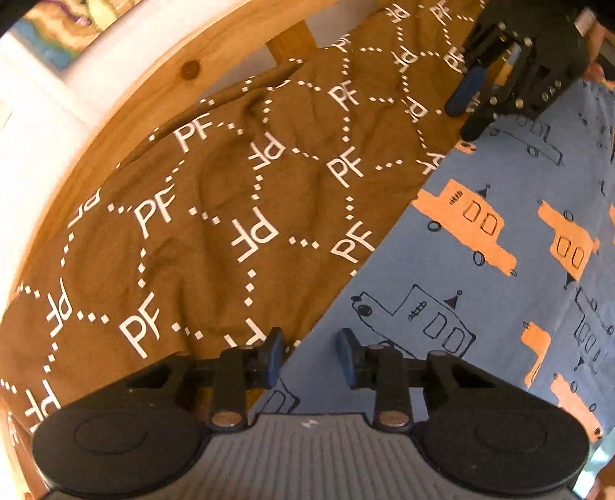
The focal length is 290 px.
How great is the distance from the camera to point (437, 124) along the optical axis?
22.9 cm

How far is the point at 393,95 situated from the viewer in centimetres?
24.9

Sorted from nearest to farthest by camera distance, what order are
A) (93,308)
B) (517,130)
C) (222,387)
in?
(222,387) < (93,308) < (517,130)

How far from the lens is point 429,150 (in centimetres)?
22.9

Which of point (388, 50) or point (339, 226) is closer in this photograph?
point (339, 226)

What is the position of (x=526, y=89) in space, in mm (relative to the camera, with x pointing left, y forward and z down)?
(-151, 128, -124)

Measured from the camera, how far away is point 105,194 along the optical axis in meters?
0.18

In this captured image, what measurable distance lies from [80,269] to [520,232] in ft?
1.10

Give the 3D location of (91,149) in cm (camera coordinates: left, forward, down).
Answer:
(20.9, 19.6, -11.0)

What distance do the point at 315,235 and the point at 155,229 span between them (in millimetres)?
119

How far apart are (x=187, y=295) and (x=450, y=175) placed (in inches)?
8.69

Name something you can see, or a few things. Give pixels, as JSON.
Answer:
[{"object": "blue bedsheet", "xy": [481, 308]}]

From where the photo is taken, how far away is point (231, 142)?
0.727 feet

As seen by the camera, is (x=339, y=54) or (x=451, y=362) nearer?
(x=451, y=362)

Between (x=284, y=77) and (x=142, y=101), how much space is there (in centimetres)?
14.8

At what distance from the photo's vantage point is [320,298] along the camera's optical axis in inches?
7.27

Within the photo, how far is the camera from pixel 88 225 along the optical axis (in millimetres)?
172

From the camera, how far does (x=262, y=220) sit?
0.21 m
